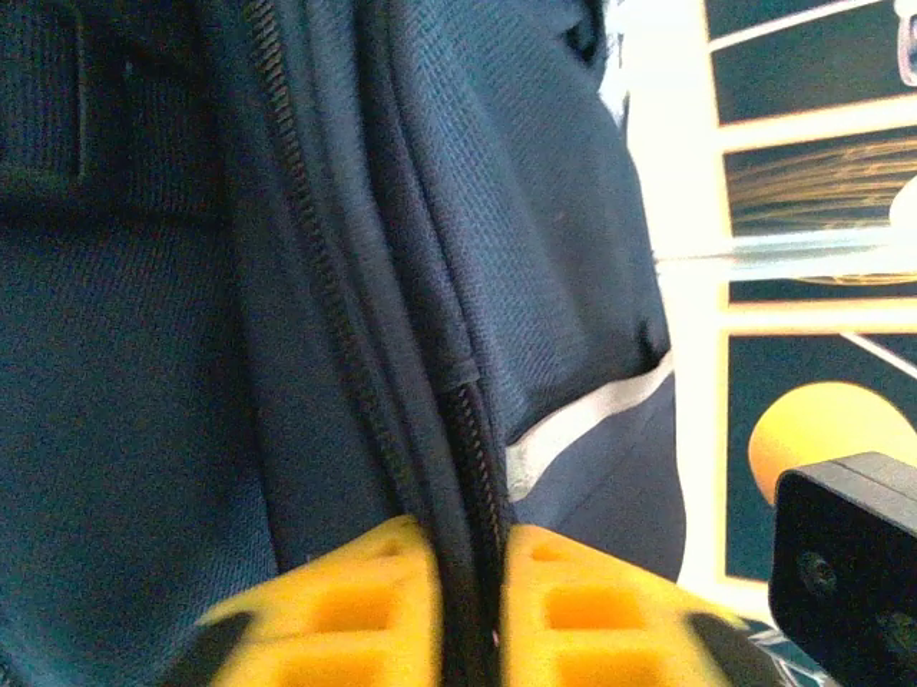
Which vertical direction in the frame gets the zipper track at pixel (265, 22) over to the bag at pixel (330, 289)? -> down
Is the gripper to the right or left of the bag at pixel (330, 289) in the image? -> right
To place the zipper track at pixel (265, 22) at the horizontal centre of the image, should we move it left or right? -> right
